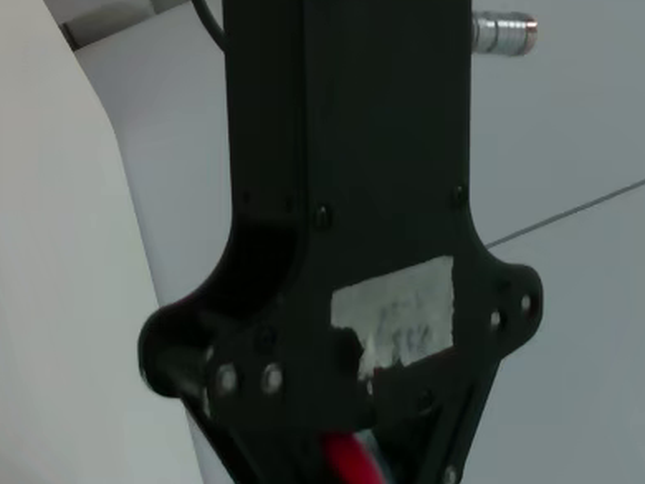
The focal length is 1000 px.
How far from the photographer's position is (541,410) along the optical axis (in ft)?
1.929

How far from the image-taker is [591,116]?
683 mm

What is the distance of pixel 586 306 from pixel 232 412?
452 millimetres

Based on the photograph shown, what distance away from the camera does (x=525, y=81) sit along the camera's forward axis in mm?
710

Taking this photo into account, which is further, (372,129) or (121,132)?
(121,132)

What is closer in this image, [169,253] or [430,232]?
[430,232]

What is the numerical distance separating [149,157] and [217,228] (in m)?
0.099

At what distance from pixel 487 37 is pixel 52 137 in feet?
1.363

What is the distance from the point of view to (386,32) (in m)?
0.204

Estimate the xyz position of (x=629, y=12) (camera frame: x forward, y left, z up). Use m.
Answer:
(0.722, -0.215, 0.160)

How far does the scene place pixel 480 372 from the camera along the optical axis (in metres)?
0.239

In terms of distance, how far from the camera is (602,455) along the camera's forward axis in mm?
568

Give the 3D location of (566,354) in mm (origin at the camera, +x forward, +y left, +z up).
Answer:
(602, -146, -67)

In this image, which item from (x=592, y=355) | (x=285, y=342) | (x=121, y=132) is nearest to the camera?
(x=285, y=342)

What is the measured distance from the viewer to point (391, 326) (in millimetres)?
219

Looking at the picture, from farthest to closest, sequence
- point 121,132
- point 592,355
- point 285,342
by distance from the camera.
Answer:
point 121,132
point 592,355
point 285,342

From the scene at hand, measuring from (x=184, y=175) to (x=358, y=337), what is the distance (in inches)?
23.12

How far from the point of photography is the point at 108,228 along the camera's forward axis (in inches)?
25.78

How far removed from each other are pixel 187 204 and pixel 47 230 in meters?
0.264

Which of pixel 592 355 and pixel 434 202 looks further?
pixel 592 355

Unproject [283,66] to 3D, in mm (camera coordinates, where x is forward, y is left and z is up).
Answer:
(198, 8, 34)

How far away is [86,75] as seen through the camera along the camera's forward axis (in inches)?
34.42

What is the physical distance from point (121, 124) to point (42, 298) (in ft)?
1.307
